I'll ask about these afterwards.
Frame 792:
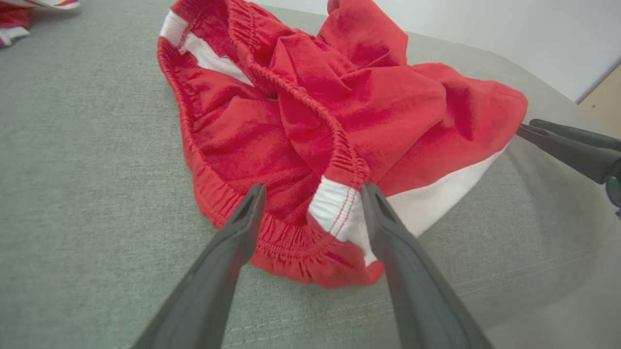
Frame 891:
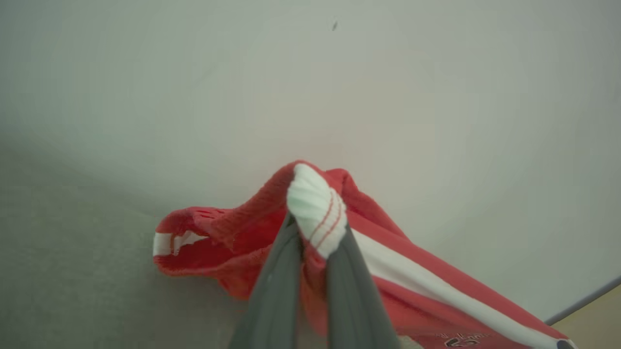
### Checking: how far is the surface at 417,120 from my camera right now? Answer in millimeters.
342

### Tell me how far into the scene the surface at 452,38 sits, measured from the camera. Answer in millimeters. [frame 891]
294

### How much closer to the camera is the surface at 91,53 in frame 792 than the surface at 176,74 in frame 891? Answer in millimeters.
87

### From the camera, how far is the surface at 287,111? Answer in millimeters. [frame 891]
309

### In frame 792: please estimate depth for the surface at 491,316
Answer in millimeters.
147

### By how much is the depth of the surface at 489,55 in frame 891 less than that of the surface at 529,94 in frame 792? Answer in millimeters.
49

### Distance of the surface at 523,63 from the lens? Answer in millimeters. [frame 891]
324

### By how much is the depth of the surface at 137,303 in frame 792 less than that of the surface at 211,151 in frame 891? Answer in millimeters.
211

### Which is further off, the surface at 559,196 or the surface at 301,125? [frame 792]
surface at 559,196

